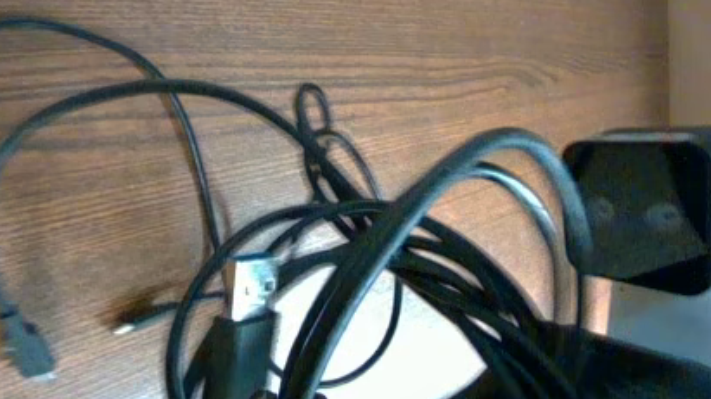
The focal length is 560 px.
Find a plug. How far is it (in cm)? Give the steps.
Location: (28, 351)
Edges: (4, 315), (47, 378)
Size in the image = √((47 - 4)² + (378 - 315)²) = 76 px
Physical size ≈ 2.9 cm
Distance from the camera = focal length × physical size / size in the image = 560 × 2.9 / 76 = 21.4 cm
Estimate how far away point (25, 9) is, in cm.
20.4
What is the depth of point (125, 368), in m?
0.238
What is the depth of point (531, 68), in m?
0.477
